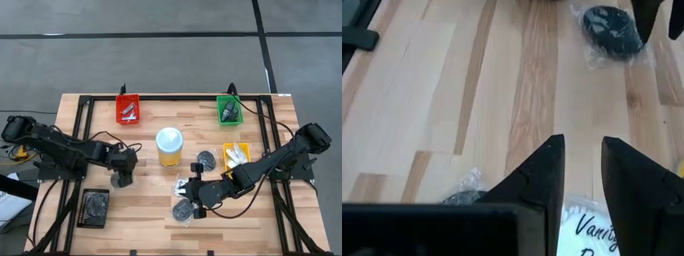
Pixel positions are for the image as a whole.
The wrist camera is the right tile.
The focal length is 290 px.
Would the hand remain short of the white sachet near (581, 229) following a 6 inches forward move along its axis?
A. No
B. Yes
A
